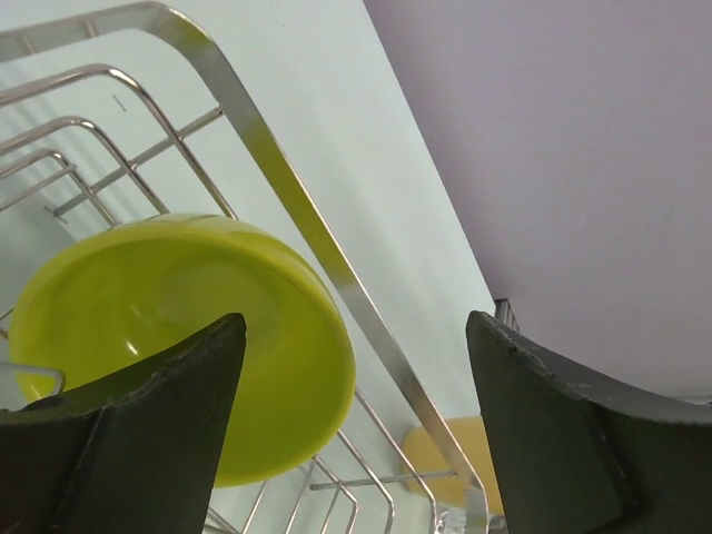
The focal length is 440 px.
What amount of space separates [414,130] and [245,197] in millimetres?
368

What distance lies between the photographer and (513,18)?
21.44 inches

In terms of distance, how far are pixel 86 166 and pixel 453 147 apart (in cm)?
55.7

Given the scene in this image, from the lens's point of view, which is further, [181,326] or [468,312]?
[468,312]

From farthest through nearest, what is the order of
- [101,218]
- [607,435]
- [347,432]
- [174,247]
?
[347,432]
[101,218]
[174,247]
[607,435]

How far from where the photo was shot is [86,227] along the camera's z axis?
203 millimetres

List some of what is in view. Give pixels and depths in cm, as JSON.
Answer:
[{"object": "bowl", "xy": [167, 323], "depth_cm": 18.4}]

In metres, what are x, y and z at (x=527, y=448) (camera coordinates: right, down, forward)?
(0.038, 0.040, 0.097)

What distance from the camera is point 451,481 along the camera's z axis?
367mm

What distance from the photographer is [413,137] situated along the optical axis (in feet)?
1.936

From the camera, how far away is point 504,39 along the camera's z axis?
562 mm

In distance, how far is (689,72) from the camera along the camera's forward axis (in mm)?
522

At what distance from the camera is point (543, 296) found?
79.4 cm

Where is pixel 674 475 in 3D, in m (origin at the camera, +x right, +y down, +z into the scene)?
(0.040, 0.026, 0.055)

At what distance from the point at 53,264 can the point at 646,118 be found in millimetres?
671

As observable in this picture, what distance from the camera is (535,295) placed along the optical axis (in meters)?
0.798

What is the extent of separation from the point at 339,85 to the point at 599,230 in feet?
1.582

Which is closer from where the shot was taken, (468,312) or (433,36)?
(433,36)
